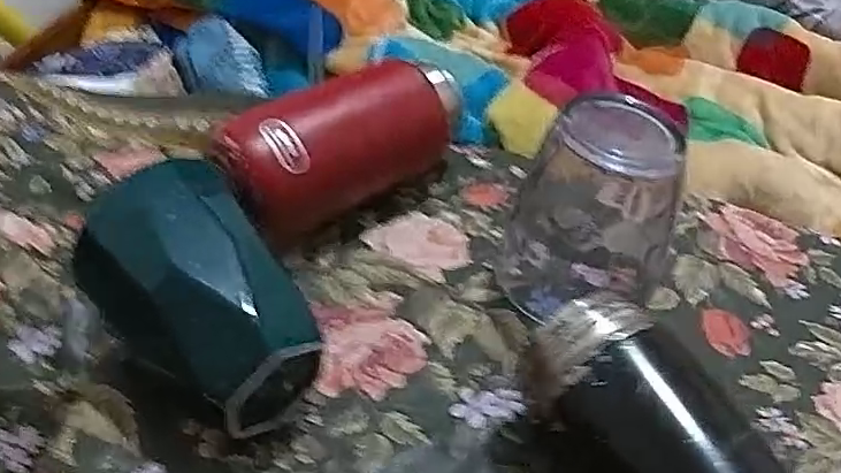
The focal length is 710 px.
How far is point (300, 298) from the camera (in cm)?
23.0
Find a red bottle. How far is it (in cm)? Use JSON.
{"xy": [333, 145], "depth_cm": 28.5}
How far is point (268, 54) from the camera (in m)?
0.55
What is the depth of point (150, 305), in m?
0.21
